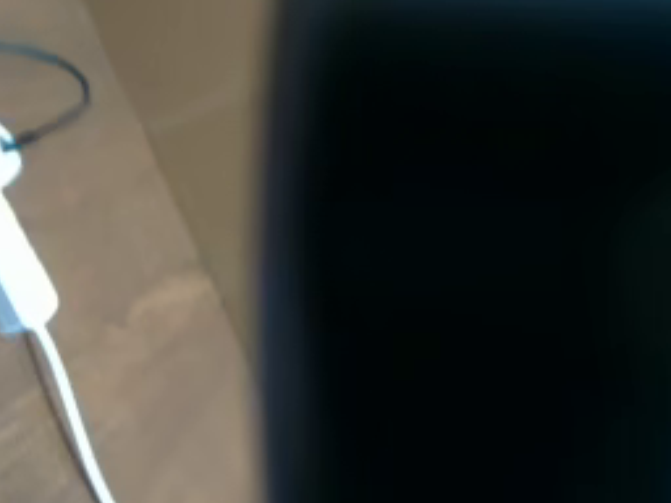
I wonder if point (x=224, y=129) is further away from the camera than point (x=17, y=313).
yes
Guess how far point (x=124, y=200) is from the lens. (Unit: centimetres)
Seen from the camera, point (x=124, y=200) lies at a depth of 92.9 cm.
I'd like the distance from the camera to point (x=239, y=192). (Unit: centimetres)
From the viewpoint of this photo, point (x=239, y=192) is 107.9 cm away.
